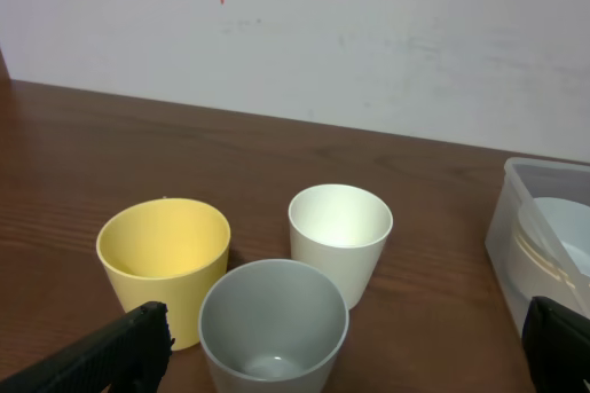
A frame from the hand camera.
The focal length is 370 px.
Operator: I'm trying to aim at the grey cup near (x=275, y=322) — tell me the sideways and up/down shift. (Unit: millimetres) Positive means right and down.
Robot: [-42, 115]
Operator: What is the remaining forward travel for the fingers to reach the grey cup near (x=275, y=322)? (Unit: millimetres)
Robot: 110
